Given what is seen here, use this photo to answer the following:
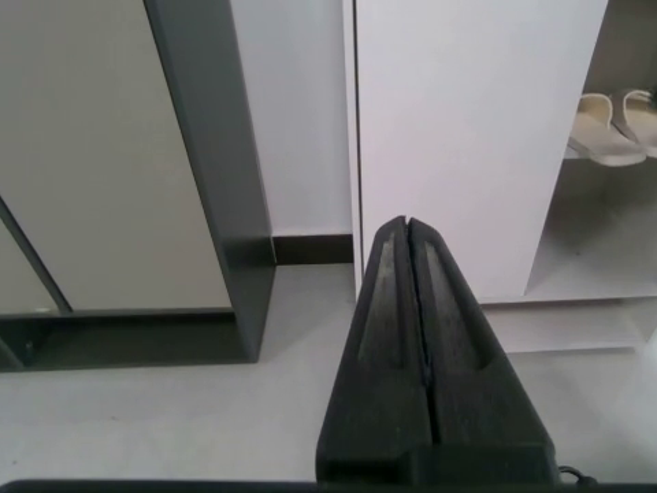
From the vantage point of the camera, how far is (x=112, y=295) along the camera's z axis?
2.254ft

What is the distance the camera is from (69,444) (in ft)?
2.345

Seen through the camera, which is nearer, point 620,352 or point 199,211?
point 199,211

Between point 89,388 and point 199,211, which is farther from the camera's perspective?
point 89,388

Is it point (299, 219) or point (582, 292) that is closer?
point (582, 292)

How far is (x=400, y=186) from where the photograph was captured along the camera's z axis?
21.77 inches

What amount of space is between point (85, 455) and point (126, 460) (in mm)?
65

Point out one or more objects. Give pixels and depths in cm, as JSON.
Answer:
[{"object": "white slippers", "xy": [635, 126], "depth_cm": 59.3}]

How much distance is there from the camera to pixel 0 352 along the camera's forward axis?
2.656ft

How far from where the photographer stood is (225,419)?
2.360ft

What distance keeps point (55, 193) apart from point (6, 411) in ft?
1.368

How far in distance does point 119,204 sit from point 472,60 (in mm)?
444

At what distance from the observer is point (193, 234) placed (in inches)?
23.93

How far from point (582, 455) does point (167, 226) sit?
2.160ft

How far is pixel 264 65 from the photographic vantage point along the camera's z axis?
2.454ft

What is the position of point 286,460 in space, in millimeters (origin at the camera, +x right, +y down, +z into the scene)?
(-60, 310, 663)

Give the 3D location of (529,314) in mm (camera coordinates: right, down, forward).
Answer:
(357, 121, 783)

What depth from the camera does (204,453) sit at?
68.3cm
